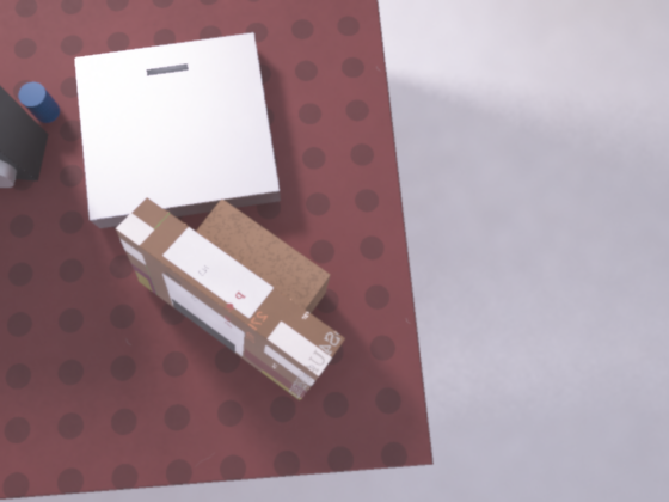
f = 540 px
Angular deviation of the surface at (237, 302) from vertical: 78°
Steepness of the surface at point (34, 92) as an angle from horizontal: 0°
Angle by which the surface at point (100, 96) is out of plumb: 90°
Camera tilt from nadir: 15°
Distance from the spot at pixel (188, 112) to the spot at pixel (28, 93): 14 centimetres
